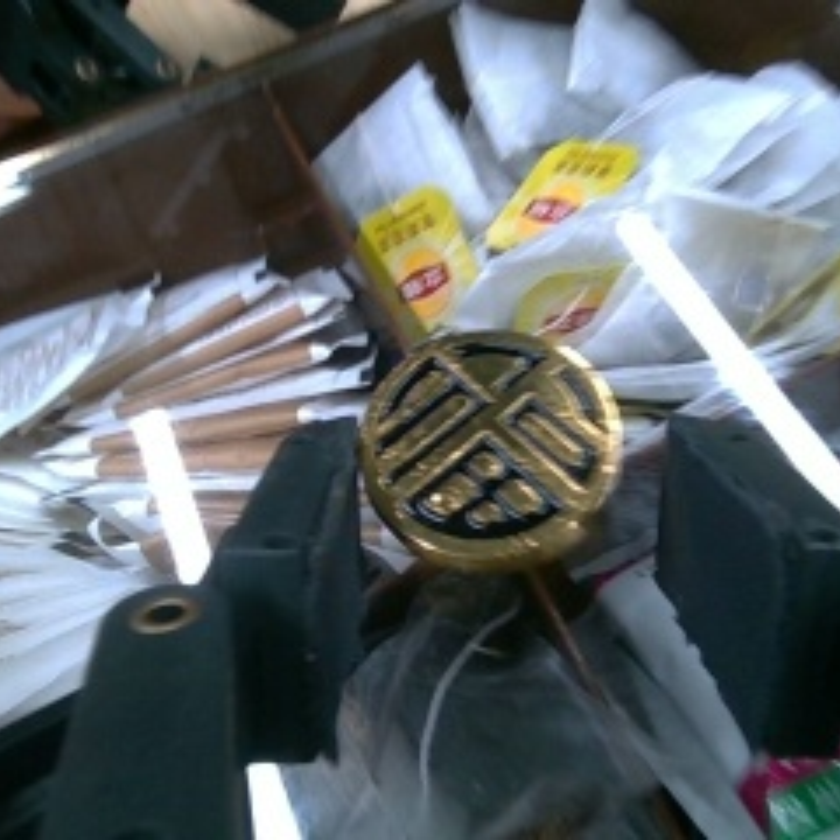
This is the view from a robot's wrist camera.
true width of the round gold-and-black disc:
3.0 cm
